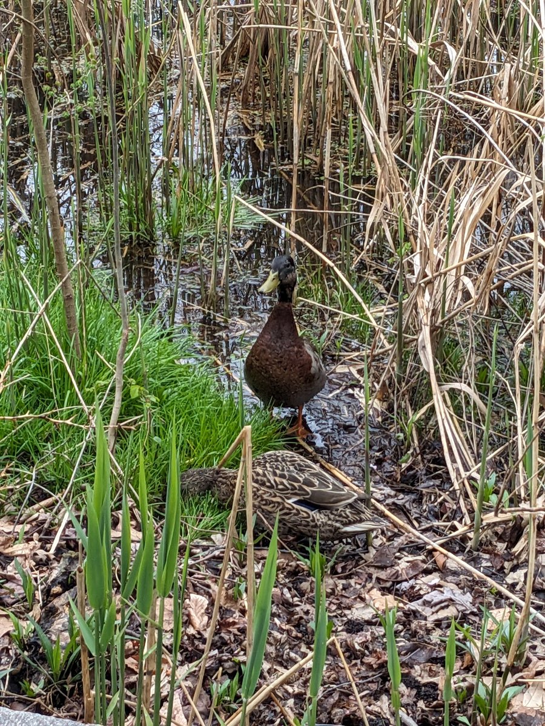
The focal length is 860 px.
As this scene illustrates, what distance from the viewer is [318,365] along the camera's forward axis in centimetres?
409

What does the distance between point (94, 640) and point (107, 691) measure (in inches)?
36.4

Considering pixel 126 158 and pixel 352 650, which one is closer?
pixel 352 650

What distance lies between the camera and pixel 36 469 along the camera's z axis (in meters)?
3.14

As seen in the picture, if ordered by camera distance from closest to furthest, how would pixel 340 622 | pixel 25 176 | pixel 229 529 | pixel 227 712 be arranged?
pixel 229 529, pixel 227 712, pixel 340 622, pixel 25 176

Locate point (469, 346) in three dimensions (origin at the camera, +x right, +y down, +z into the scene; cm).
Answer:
(93, -8, 408)

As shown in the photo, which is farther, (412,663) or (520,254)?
(520,254)

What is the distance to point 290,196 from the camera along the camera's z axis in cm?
647

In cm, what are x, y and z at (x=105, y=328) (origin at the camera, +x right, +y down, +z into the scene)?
(-76, -15, 388)

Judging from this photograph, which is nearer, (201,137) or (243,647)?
(243,647)

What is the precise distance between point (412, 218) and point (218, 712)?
2.57 metres

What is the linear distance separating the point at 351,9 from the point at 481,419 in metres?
2.44

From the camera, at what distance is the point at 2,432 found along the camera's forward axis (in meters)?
3.29

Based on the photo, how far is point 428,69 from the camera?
15.4ft

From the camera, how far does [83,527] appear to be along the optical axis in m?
3.13

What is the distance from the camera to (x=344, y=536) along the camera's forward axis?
331cm

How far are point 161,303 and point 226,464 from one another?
1.56m

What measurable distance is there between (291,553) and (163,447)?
66cm

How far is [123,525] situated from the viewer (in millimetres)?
1664

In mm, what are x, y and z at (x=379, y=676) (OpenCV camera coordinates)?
(339, 994, 2725)

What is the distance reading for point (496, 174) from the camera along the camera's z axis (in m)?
3.72

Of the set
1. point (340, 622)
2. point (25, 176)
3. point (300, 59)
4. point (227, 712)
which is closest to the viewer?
point (227, 712)

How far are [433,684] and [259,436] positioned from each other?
4.98 feet
